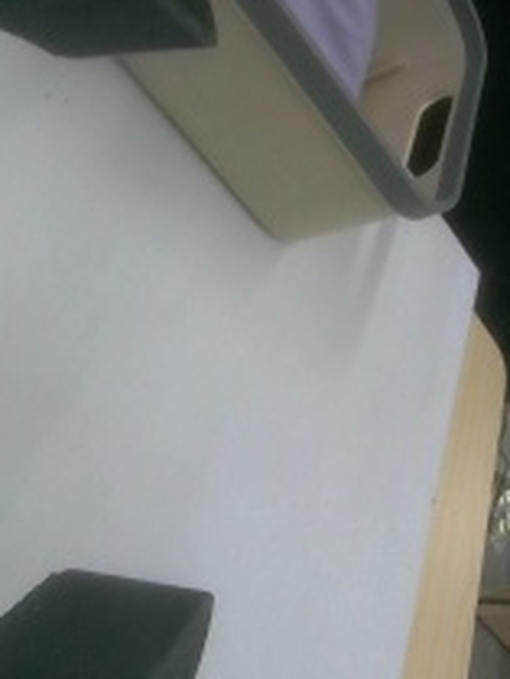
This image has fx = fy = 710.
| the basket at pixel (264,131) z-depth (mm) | 308 |
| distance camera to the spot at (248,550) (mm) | 317 |
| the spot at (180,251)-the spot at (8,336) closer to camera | spot at (8,336) |
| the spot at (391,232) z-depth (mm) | 462 |
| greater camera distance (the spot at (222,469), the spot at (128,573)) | spot at (222,469) |
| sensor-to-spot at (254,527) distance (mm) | 323 |
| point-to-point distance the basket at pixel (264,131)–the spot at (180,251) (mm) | 66 |
